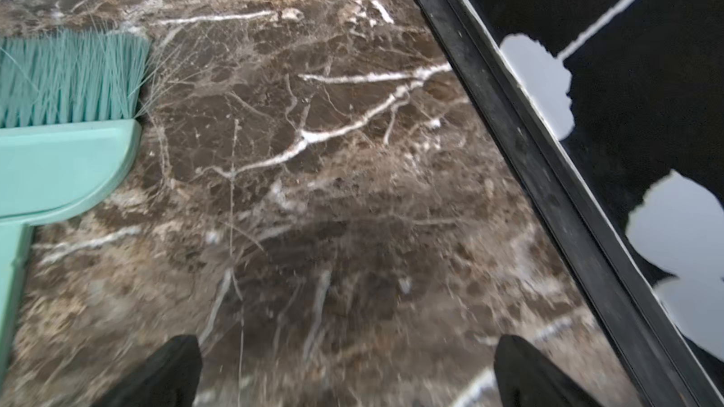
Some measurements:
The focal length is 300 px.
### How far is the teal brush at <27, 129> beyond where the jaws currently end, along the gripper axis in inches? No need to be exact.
4 inches

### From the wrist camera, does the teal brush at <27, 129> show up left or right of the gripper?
Left

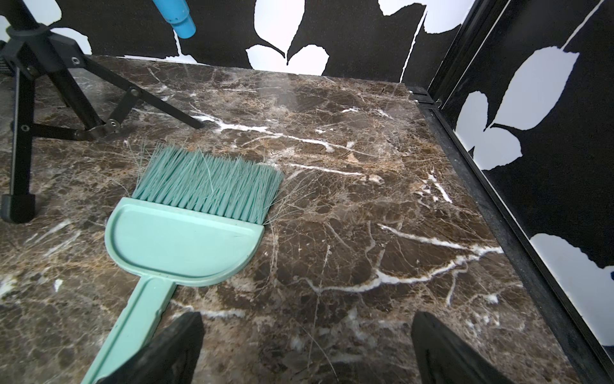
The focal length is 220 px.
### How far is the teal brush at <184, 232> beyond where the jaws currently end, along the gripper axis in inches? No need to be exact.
3 inches

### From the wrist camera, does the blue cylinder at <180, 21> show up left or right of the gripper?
Left

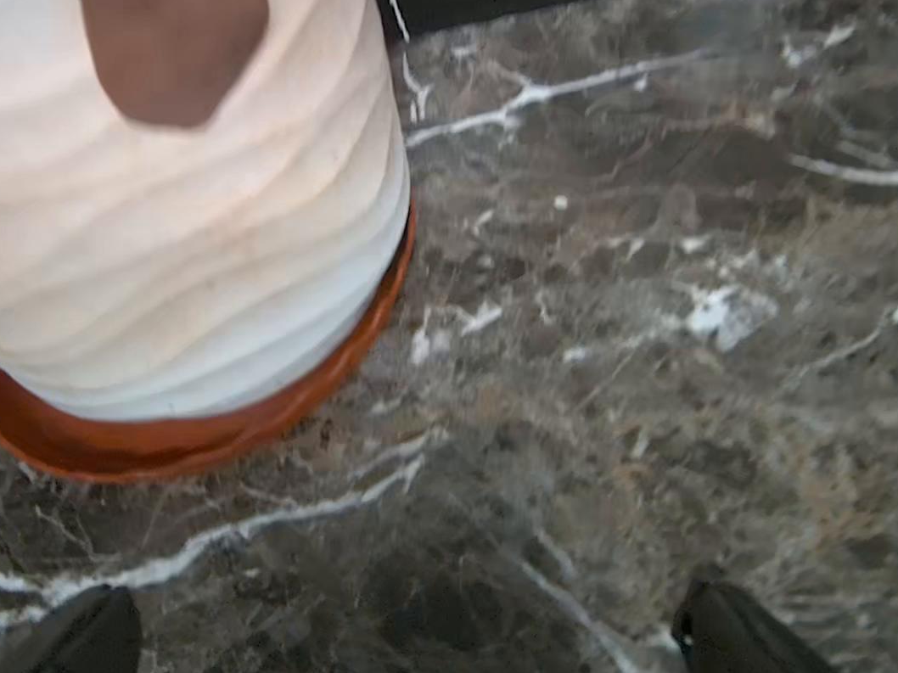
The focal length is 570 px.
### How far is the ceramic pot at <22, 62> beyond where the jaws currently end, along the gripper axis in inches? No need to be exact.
2 inches

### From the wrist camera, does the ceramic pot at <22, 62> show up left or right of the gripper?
Left

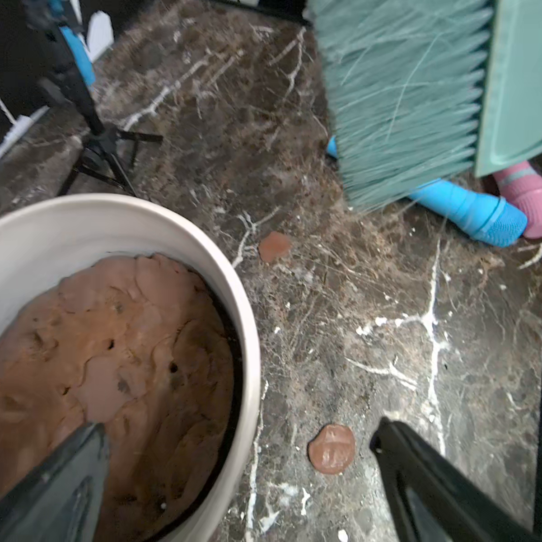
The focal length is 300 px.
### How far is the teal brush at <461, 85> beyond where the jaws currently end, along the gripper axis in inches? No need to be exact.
3 inches

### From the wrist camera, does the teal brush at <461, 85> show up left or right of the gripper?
Right

